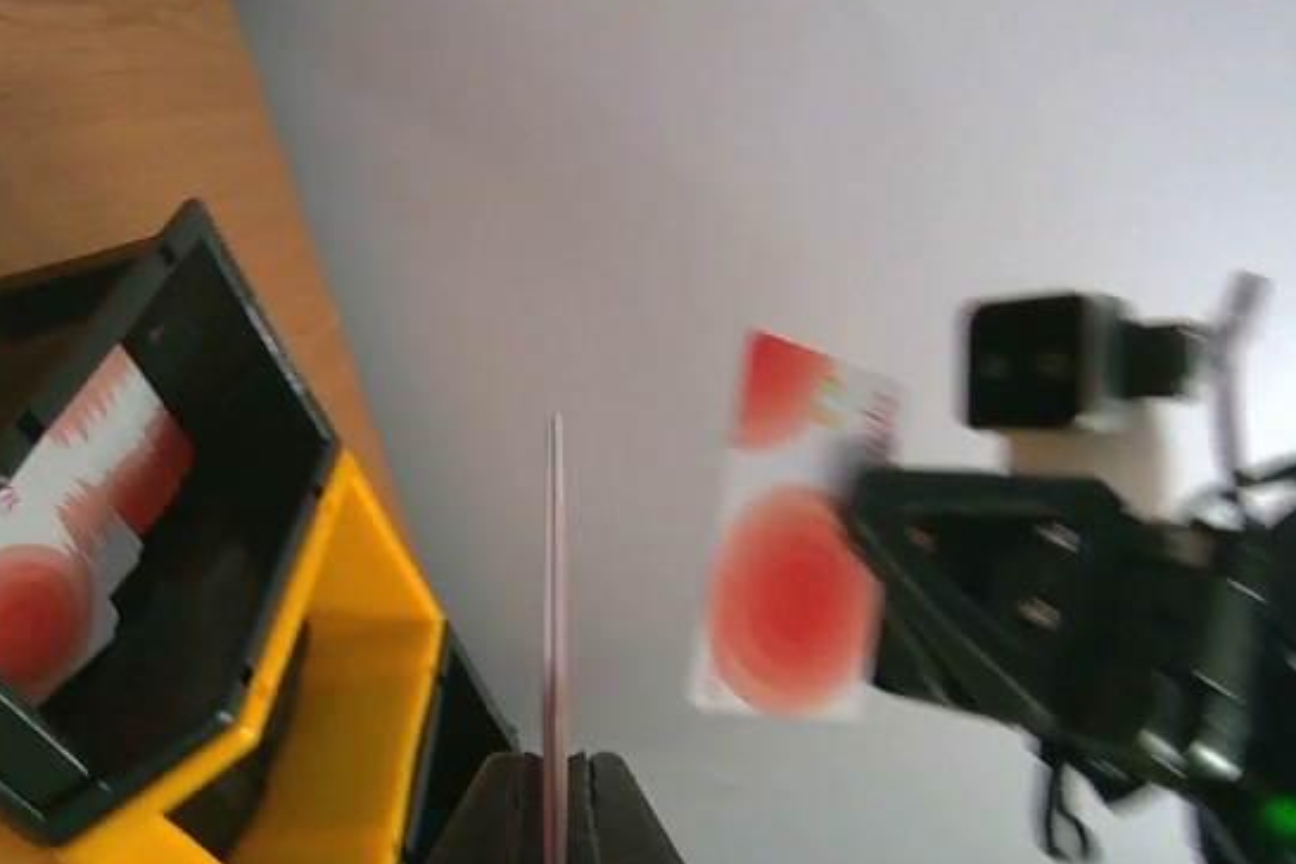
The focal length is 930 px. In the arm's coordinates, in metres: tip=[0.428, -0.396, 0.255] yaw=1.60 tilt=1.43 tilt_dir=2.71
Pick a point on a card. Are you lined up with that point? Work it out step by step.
Card: pixel (789, 620)
Going straight down, the gripper lands: left of the picture
Gap right in the picture ≈ 0.106 m
Gap up in the picture ≈ 0.072 m
Picture right, in the arm's axes = (cos(yaw), sin(yaw)) = (cos(1.60), sin(1.60)) = (-0.029, 1.000)
Picture up, in the arm's axes = (-sin(yaw), cos(yaw)) = (-1.000, -0.029)
Move = gap right * picture right + gap up * picture up = 0.106 * (-0.029, 1.000) + 0.072 * (-1.000, -0.029) = (-0.075, 0.104) m
Target = tip + move = (0.428, -0.396) + (-0.075, 0.104) = (0.353, -0.292) m
Distance to move = sqrt((-0.075)^2 + 0.104^2) = 0.128 m
Lined up (within 0.02 m)? 0.128 >= 0.02, so no
